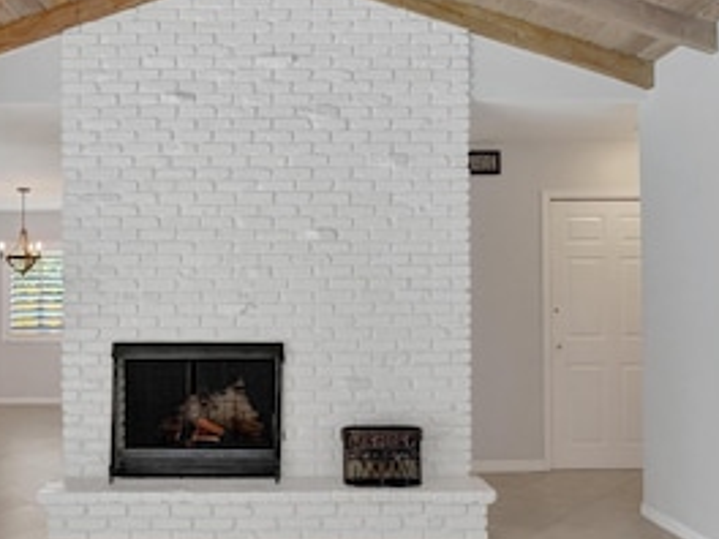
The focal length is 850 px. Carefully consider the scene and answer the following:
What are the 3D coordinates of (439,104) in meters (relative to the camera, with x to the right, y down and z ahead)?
(0.44, -0.94, 4.99)

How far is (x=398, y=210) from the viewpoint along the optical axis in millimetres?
4910

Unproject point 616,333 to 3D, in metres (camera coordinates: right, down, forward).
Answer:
(1.87, 0.48, 6.55)

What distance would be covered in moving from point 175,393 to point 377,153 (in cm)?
178

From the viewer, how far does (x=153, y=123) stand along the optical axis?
4.78m

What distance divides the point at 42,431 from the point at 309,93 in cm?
494

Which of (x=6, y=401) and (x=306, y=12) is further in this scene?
(x=6, y=401)

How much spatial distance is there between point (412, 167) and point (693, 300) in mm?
1644

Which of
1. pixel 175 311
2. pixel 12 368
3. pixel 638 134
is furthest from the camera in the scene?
pixel 12 368

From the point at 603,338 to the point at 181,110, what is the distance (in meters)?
3.58

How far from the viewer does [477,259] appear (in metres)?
6.38

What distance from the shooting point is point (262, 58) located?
16.0 feet

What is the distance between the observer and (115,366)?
4.67 metres

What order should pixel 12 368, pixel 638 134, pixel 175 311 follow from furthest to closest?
pixel 12 368, pixel 638 134, pixel 175 311

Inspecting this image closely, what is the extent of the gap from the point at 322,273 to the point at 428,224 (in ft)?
2.18

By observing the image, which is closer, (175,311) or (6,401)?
(175,311)

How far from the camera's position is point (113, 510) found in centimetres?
438

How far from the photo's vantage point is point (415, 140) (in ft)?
16.3

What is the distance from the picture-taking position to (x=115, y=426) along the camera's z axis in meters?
4.64

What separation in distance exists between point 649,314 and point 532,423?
1.54 m

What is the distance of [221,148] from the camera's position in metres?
4.81

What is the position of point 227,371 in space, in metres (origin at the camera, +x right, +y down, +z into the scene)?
(-0.77, 0.59, 4.82)

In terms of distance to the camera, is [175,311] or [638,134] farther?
[638,134]
